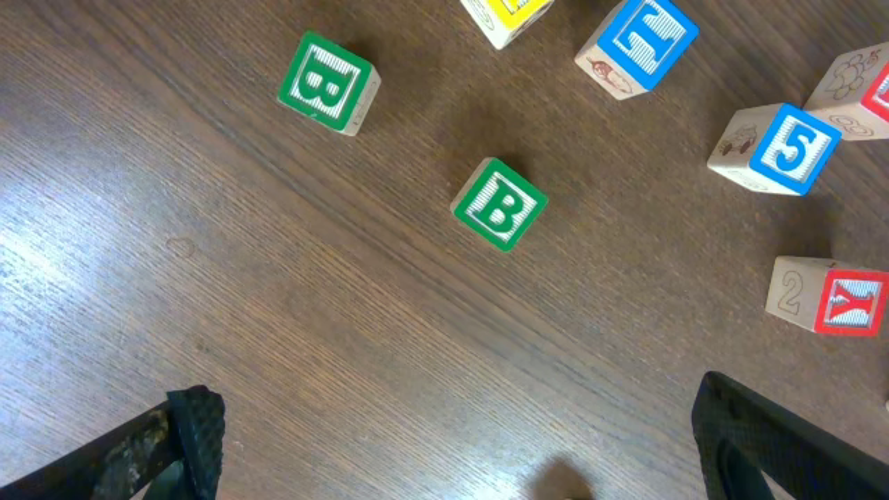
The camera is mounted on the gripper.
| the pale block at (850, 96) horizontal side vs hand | right |
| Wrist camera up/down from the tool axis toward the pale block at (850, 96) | up |
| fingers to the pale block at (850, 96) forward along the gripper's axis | 132 millimetres |
